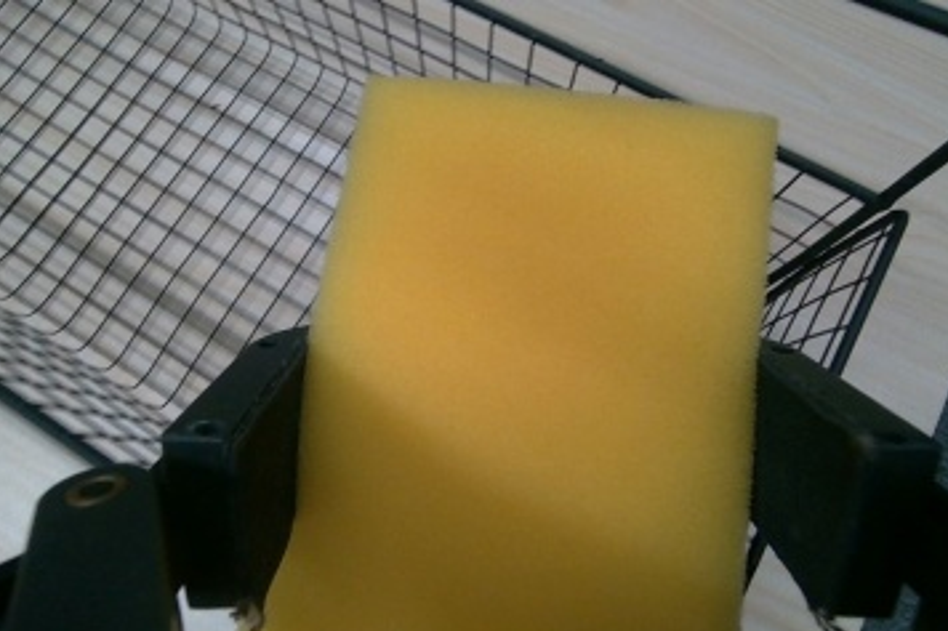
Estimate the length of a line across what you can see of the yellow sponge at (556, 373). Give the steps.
Actual span ≈ 6.6 cm
Endpoints: (310, 356), (751, 388)
Span in the image = √((751 - 310)² + (388 - 356)²) = 442 px
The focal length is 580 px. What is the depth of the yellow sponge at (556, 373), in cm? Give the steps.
Depth = focal length × actual span / span in the image = 580 × 6.6 / 442 = 8.7 cm
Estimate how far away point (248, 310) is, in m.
0.213
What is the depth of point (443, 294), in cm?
8.8
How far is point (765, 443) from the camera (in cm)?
8.3
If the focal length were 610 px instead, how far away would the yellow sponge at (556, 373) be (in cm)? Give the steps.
Depth = focal length × actual span / span in the image = 610 × 6.6 / 442 = 9.1 cm
